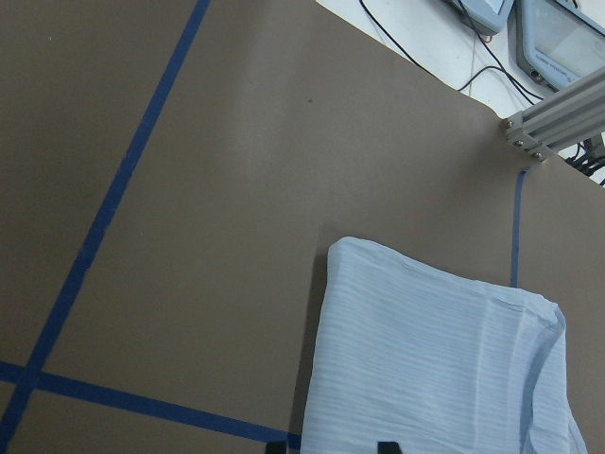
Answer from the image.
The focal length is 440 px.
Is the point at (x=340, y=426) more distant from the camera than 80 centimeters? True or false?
False.
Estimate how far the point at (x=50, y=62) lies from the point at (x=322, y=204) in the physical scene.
Around 23.2 centimeters.
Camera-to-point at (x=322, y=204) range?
The point at (x=322, y=204) sits about 38.7 centimeters away.
